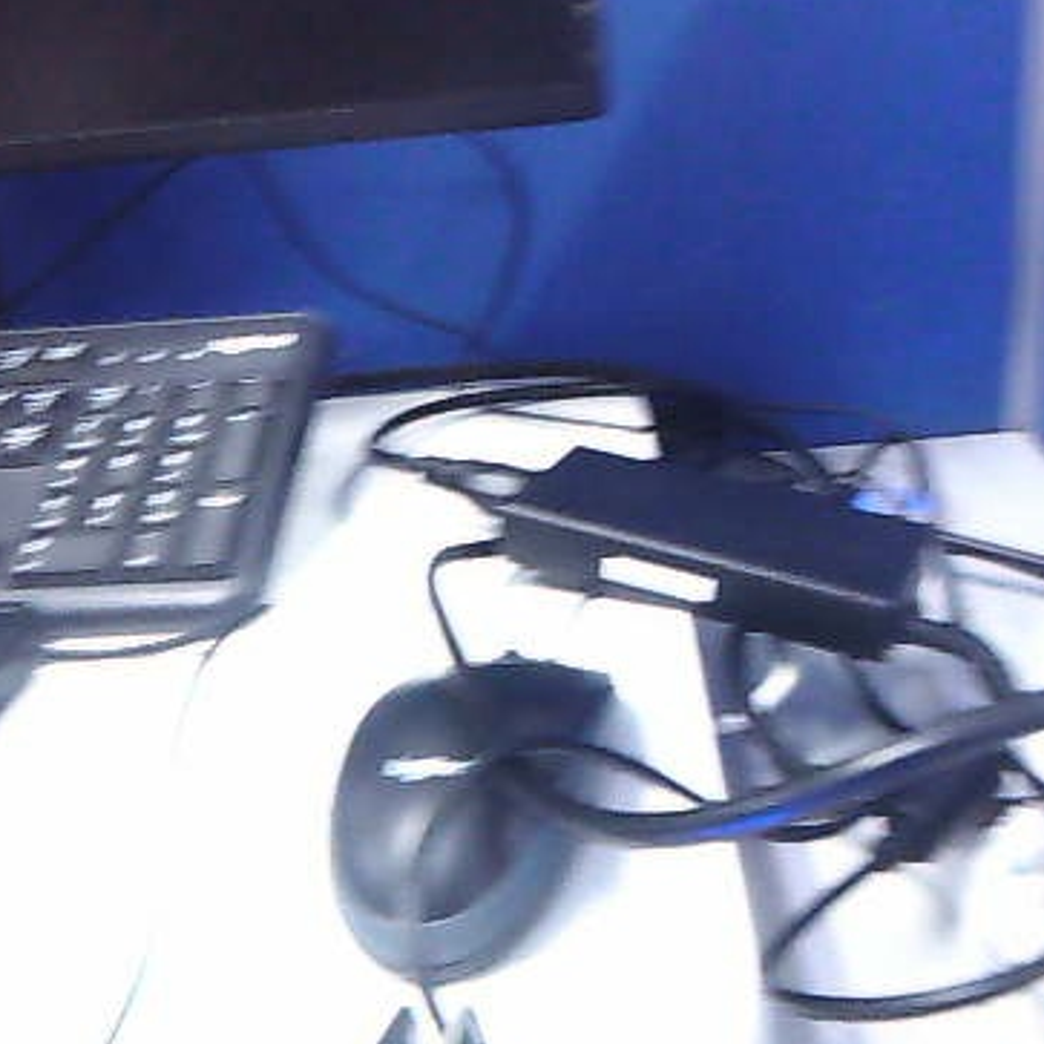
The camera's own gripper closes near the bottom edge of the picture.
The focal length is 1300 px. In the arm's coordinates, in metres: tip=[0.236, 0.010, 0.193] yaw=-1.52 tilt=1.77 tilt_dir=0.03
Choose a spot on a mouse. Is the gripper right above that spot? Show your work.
Mouse: pixel (438, 907)
Where the gripper would land: below the image
Offset right in the image ≈ -0.027 m
Offset up in the image ≈ 0.142 m
Image right, in the arm's axes = (cos(yaw), sin(yaw)) = (cos(-1.52), sin(-1.52)) = (0.051, -0.999)
Image up, in the arm's axes = (-sin(yaw), cos(yaw)) = (0.999, 0.051)
Move = offset right * image right + offset up * image up = -0.027 * (0.051, -0.999) + 0.142 * (0.999, 0.051) = (0.140, 0.034) m
New position = tip + move = (0.236, 0.010) + (0.140, 0.034) = (0.376, 0.044) m
Distance to move = sqrt(0.140^2 + 0.034^2) = 0.144 m
Lined up (within 0.02 m)? 0.144 >= 0.02, so no
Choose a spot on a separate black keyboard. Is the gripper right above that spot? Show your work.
Separate black keyboard: pixel (93, 473)
Where the gripper would land: below the image
Offset right in the image ≈ -0.168 m
Offset up in the image ≈ 0.361 m
Image right, in the arm's axes = (cos(yaw), sin(yaw)) = (cos(-1.52), sin(-1.52)) = (0.051, -0.999)
Image up, in the arm's axes = (-sin(yaw), cos(yaw)) = (0.999, 0.051)
Move = offset right * image right + offset up * image up = -0.168 * (0.051, -0.999) + 0.361 * (0.999, 0.051) = (0.352, 0.186) m
New position = tip + move = (0.236, 0.010) + (0.352, 0.186) = (0.588, 0.196) m
Distance to move = sqrt(0.352^2 + 0.186^2) = 0.398 m
Lined up (within 0.02 m)? 0.398 >= 0.02, so no
